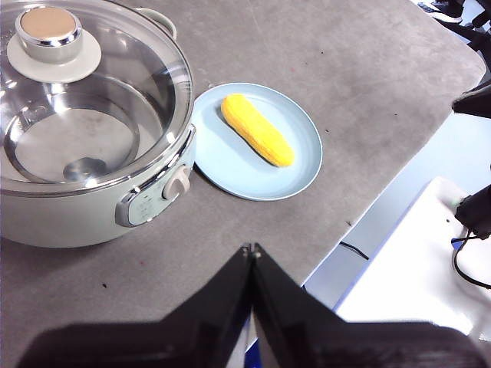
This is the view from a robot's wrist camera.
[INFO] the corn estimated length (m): 0.13
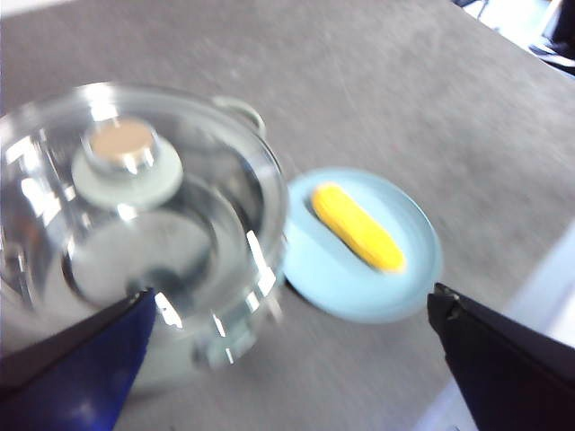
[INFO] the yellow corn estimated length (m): 0.14
